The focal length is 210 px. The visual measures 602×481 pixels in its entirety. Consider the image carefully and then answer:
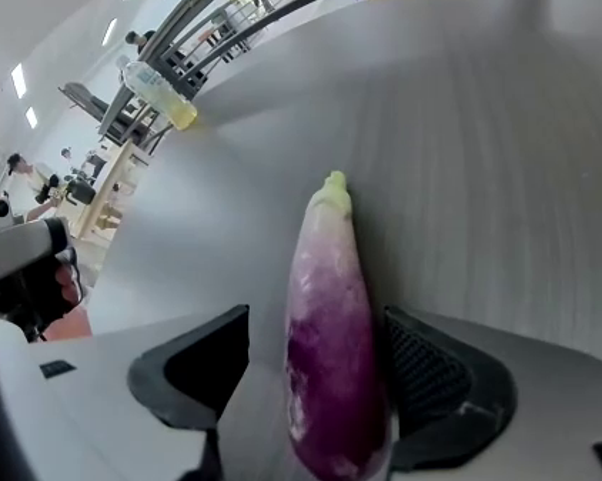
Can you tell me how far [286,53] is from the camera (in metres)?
0.32

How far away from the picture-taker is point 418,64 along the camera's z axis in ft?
0.49

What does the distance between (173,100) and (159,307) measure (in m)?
0.43

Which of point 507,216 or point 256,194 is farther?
point 256,194

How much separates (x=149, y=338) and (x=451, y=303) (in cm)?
29.2

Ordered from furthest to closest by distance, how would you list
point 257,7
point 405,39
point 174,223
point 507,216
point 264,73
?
1. point 257,7
2. point 264,73
3. point 174,223
4. point 405,39
5. point 507,216

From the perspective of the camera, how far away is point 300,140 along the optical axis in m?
0.20

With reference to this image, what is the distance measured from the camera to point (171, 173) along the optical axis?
1.175 feet

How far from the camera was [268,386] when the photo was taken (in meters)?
0.13

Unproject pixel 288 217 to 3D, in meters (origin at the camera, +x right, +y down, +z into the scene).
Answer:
(-0.010, -0.018, 0.170)

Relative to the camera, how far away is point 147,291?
25.5 cm

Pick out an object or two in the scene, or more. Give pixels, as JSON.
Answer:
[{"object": "eggplant", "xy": [334, 320]}]

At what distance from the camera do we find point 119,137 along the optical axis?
5.377 ft

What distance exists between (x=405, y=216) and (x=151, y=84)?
53.1 cm

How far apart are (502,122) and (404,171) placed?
0.08 meters

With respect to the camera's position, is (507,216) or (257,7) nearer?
(507,216)

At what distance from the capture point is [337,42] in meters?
0.24

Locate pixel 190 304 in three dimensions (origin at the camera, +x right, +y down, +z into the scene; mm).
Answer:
(-106, 64, 199)
